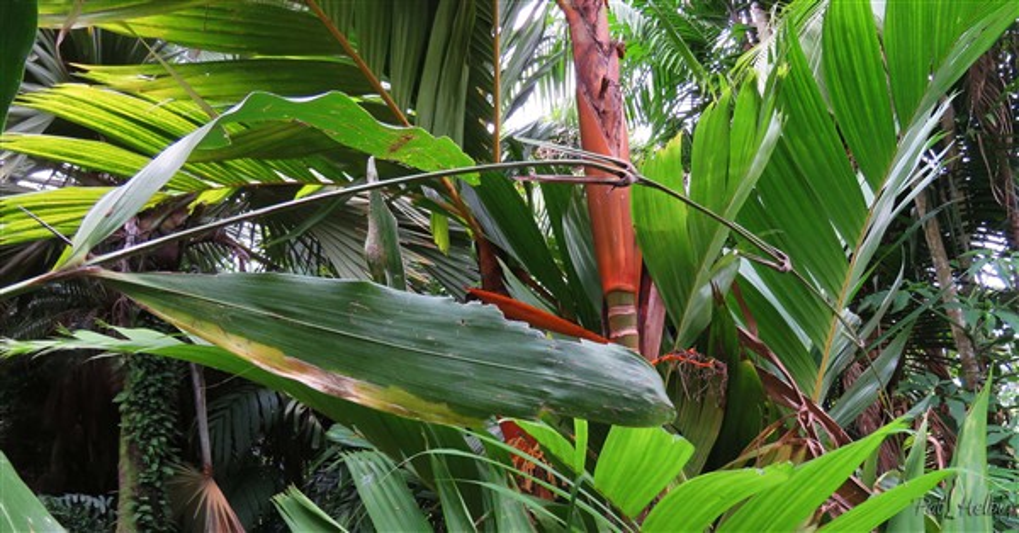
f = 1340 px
| the sunlit green leaf at 639,465 camera distance | 138.7 cm |
| the surface at 503,362 observed depth | 113.2 cm |
| direct distance the sunlit green leaf at 639,465–the surface at 0,84 | 71.8 cm |
| distance the surface at 850,9 to the surface at 503,362 | 112.9 cm |
| excess range of the surface at 850,9 relative to the surface at 0,84 | 96.1 cm |
| the surface at 491,392 camera range | 111.9 cm |
